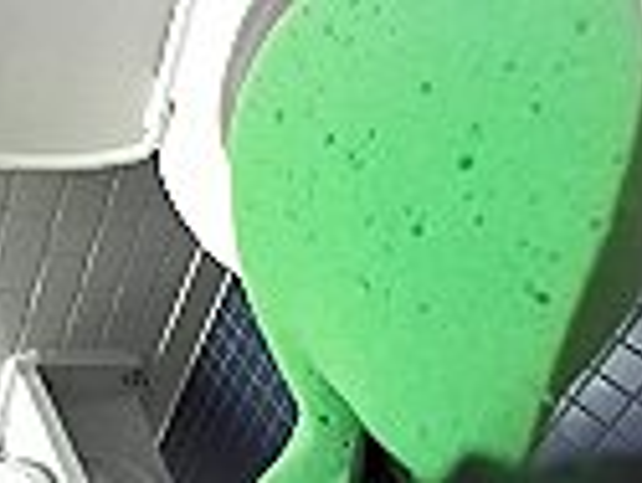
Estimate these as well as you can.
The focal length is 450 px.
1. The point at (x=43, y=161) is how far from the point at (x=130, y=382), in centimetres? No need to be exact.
~76cm
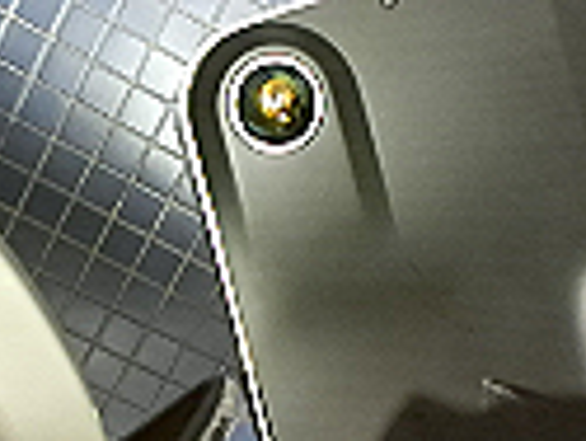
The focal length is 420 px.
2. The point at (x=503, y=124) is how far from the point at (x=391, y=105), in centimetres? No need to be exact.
~7cm
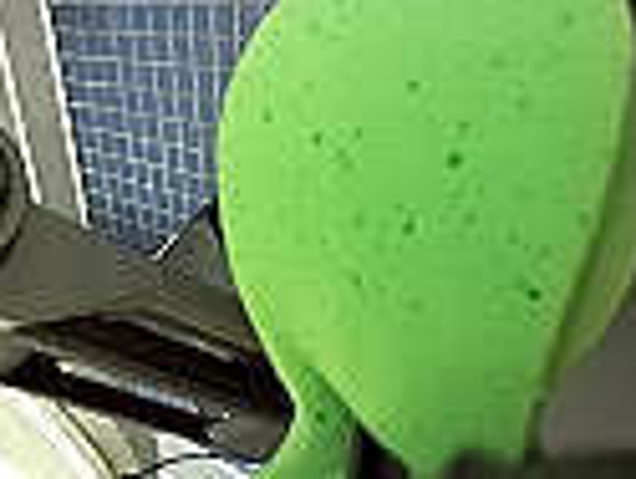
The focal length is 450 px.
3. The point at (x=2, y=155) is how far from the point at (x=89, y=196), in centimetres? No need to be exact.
~102cm
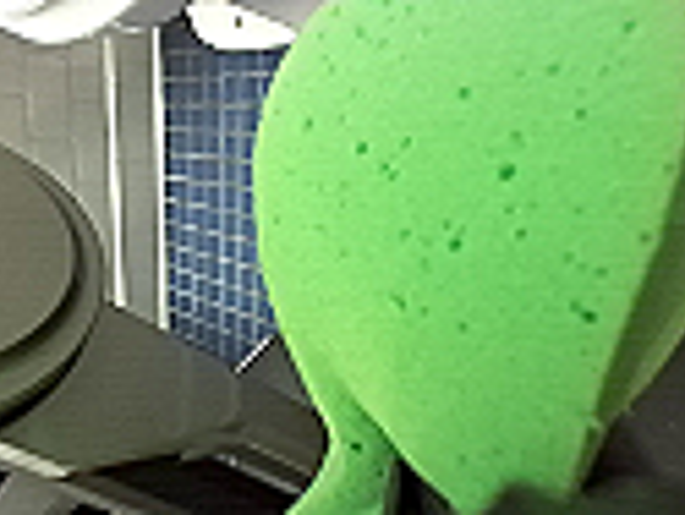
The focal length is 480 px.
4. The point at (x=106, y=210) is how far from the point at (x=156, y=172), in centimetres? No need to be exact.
~15cm
